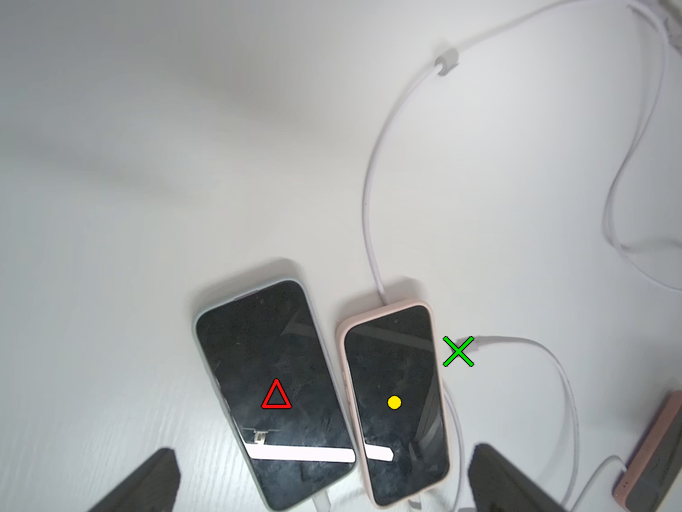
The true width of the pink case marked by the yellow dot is three inches.
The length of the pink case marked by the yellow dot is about six inches.
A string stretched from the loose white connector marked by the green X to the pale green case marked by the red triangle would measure six inches.
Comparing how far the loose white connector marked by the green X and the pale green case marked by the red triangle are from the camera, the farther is the loose white connector.
